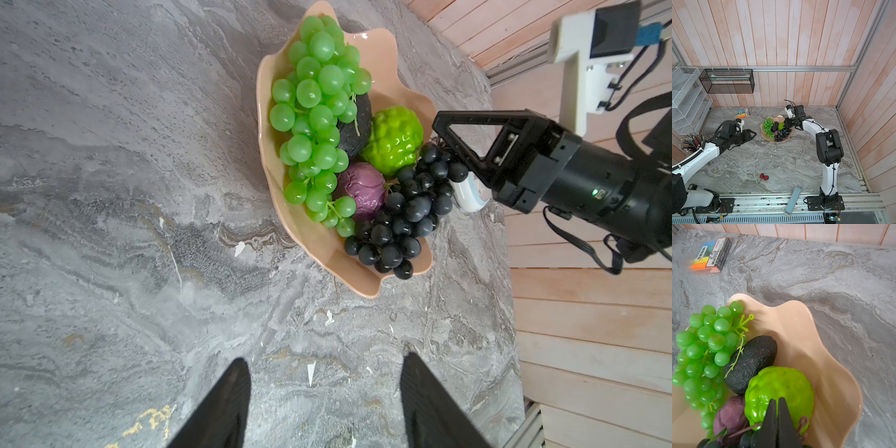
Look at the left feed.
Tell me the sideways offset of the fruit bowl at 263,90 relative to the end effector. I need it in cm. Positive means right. -4
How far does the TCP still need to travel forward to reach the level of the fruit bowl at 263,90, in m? 0.15
